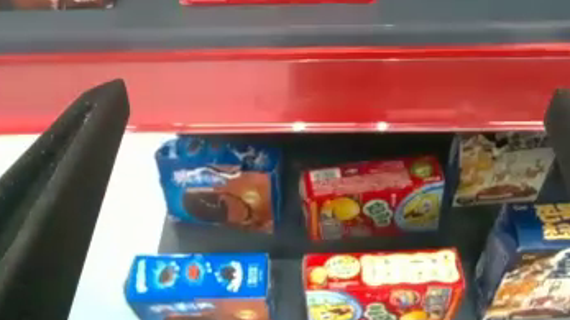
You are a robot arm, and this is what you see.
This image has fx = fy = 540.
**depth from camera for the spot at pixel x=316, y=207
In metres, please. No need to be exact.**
0.57

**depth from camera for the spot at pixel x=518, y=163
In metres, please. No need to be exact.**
0.58

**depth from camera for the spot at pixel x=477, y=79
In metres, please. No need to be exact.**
0.24

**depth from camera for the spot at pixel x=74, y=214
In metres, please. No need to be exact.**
0.10

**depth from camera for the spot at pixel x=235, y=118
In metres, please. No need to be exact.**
0.26

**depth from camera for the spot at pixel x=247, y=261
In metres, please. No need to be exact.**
0.52

